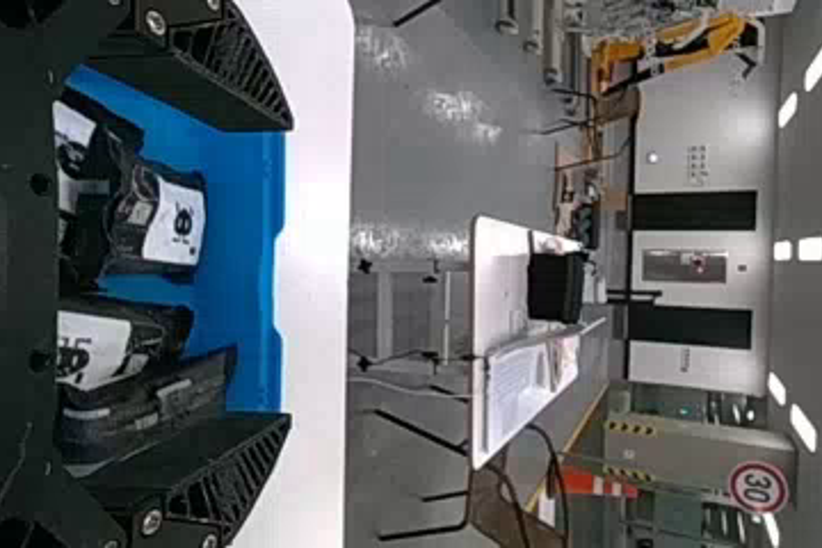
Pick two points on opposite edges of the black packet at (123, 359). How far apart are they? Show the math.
Actual span ~ 5.9 cm
Opposite edges: (122, 391), (126, 302)
Span in the image = sqrt((126 - 122)**2 + (391 - 302)**2) = 89 px
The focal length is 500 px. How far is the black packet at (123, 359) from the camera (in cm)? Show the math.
Depth = focal length * actual span / span in the image = 500 * 5.9 / 89 = 33.1 cm
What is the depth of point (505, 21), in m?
3.065
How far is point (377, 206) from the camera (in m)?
2.099
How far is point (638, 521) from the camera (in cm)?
872.7
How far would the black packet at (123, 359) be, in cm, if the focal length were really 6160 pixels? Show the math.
Depth = focal length * actual span / span in the image = 6160 * 5.9 / 89 = 408.4 cm
